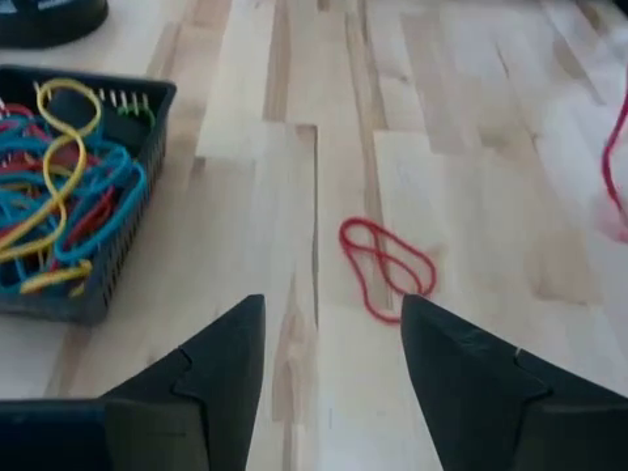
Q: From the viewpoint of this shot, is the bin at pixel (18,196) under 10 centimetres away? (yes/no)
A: No.
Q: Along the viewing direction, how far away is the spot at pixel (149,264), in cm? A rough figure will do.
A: 24 centimetres.
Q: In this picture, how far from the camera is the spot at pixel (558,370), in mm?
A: 68 millimetres.
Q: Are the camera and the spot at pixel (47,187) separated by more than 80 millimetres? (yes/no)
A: Yes.
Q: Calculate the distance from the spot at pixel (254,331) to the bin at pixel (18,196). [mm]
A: 176 millimetres.
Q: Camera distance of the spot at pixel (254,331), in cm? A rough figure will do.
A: 9 centimetres.
